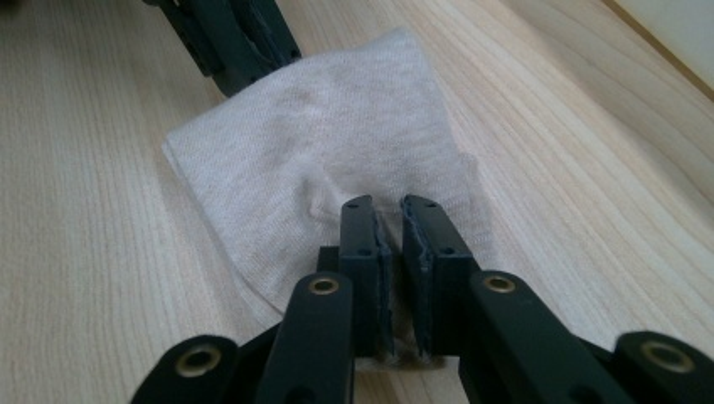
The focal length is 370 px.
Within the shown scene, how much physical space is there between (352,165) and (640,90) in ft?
0.427

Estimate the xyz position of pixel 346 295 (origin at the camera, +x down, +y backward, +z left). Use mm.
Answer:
(16, -61, 2)

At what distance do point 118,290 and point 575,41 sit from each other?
0.661 ft

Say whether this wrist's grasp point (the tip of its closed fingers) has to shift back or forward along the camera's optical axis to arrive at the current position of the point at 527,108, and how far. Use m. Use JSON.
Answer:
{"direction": "forward", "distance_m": 0.031}

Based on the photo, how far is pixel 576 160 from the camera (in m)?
0.133

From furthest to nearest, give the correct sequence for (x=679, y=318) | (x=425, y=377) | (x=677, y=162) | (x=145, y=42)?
(x=145, y=42) → (x=677, y=162) → (x=679, y=318) → (x=425, y=377)

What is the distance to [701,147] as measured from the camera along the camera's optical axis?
0.135 meters

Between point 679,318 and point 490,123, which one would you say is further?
point 490,123

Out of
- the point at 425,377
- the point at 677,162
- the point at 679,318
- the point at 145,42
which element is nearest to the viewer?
the point at 425,377

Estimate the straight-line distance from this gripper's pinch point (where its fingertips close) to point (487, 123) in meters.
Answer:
0.062

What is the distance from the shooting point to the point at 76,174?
5.21 inches

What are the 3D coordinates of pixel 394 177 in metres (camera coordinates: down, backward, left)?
(-0.006, -0.098, -0.010)

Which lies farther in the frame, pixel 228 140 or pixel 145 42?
pixel 145 42

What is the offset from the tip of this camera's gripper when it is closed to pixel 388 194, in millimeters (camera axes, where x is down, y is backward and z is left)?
(-8, 15, 0)

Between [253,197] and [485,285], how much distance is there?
0.060m

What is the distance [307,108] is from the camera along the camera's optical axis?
0.101 meters

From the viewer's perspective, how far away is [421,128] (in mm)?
99

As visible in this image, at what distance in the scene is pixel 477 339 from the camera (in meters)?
0.066

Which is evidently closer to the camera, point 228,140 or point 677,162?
point 228,140

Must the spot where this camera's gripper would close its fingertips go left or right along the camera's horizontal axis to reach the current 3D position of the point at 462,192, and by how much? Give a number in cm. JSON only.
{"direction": "right", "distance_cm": 2.0}

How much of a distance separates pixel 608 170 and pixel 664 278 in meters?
0.040

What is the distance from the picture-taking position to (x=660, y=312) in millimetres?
110

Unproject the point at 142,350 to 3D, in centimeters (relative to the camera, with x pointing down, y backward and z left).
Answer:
(4.4, -10.6, 6.2)

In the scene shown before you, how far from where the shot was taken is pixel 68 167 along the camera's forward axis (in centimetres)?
13.4

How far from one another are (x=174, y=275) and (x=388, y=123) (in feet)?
0.268

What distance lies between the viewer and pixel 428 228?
78 mm
